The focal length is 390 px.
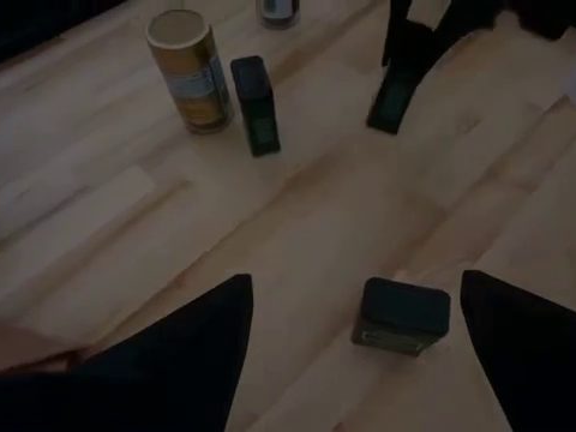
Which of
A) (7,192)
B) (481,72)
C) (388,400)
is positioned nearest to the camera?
(388,400)

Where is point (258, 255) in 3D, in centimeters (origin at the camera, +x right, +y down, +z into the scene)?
(-2.6, 3.6, 36.6)

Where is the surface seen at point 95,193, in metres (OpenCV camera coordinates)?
(-0.195, -0.023, 0.413)

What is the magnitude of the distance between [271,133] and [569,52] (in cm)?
40.8

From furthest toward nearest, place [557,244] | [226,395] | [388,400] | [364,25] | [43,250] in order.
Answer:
[364,25] > [43,250] > [557,244] > [388,400] > [226,395]

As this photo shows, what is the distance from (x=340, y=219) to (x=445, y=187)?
0.115 meters

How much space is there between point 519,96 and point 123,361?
20.03 inches

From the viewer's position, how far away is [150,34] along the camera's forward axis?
1.167 ft

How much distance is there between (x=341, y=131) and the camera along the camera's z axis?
43.0 cm

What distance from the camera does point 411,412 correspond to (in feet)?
0.955

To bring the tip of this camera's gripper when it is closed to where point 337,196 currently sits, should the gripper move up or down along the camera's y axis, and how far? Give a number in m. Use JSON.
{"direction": "up", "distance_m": 0.040}

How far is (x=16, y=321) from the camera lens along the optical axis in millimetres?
355

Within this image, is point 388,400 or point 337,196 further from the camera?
point 337,196

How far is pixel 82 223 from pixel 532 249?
0.434 m

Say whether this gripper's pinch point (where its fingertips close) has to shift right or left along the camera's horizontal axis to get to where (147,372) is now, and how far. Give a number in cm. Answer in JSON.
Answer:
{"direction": "left", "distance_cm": 4.0}

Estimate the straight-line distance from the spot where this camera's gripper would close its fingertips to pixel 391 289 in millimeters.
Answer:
158

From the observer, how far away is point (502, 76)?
455 mm

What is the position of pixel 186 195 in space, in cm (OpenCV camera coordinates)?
(-10.1, -2.1, 40.4)

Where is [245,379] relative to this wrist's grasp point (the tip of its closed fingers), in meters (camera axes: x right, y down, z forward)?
(-0.054, 0.112, 0.206)

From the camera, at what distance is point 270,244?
37.0 centimetres

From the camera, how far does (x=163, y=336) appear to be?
0.224ft

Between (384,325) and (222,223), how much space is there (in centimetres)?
19.6

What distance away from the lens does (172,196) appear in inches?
15.93

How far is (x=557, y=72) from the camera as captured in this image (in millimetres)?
453

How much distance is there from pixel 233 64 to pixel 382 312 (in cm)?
26.6

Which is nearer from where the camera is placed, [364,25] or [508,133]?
[508,133]

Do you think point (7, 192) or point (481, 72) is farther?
point (481, 72)
